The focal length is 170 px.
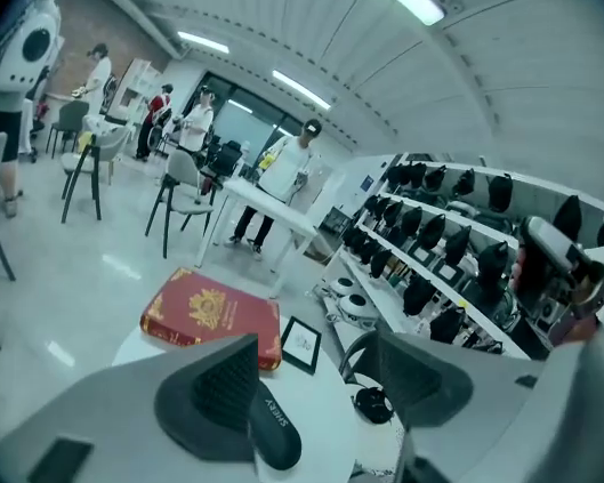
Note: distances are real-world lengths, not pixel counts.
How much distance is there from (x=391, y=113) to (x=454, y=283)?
113.32 inches

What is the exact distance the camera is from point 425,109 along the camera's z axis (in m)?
1.714

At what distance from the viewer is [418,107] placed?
70.47 inches

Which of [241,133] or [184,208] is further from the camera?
[241,133]

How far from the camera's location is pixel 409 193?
1553mm

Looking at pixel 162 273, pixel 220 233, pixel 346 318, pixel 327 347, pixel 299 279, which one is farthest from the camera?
pixel 299 279

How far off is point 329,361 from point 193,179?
178.4cm

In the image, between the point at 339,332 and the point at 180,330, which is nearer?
the point at 180,330

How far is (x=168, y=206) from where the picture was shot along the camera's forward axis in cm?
113.8

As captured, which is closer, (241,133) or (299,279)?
(299,279)

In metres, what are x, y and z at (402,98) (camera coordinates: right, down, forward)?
(1.379, -2.079, 1.839)

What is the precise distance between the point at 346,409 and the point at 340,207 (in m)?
4.926

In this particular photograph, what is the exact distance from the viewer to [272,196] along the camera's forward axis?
183.7 cm

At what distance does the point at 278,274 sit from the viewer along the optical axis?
2.068 meters

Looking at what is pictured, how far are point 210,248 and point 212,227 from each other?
58.1 cm

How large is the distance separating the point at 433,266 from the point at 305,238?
3.501 feet

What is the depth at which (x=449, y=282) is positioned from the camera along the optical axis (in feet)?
3.123

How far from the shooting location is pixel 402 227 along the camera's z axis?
1277 mm

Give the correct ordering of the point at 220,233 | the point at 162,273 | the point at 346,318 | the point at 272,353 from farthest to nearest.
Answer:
the point at 220,233
the point at 346,318
the point at 162,273
the point at 272,353

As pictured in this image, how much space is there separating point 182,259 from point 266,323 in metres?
1.380

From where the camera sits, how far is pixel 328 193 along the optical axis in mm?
4583

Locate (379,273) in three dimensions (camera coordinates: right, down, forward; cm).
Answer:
(62.8, 25.8, 129.9)

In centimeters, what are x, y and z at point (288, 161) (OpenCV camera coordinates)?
(-15.1, -83.8, 173.4)
